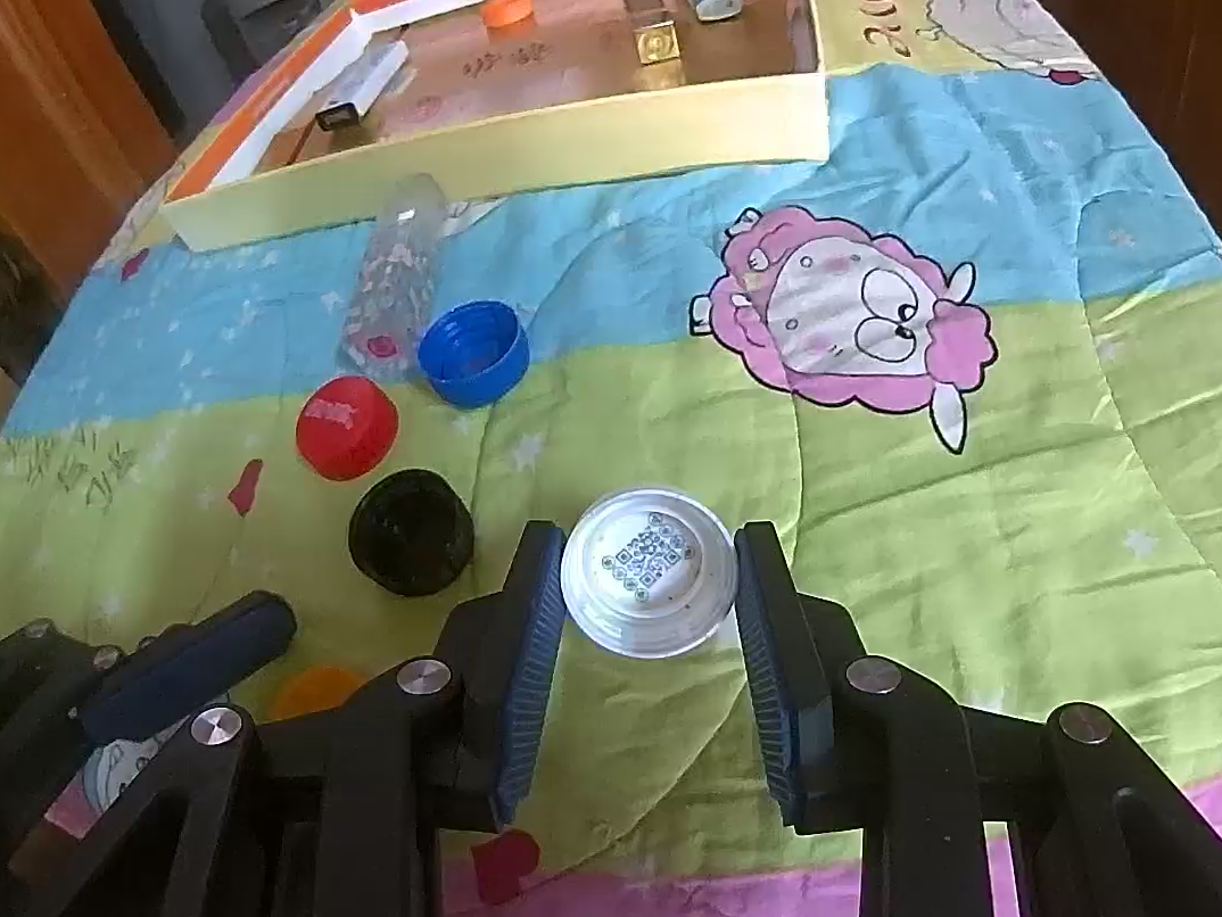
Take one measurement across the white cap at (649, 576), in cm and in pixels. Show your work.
Physical size ≈ 3.0 cm
Endpoints: (649, 487), (649, 658)
Apparent size = 658 − 487 = 171 px
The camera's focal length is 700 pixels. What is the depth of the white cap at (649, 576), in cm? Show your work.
Depth = focal length × physical size ÷ apparent size = 700 × 3.0 ÷ 171 = 12.3 cm
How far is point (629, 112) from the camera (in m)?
0.216
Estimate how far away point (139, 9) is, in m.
1.978
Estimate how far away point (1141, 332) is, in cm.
15.5
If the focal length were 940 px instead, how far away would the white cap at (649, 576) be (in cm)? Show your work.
Depth = focal length × physical size ÷ apparent size = 940 × 3.0 ÷ 171 = 16.5 cm
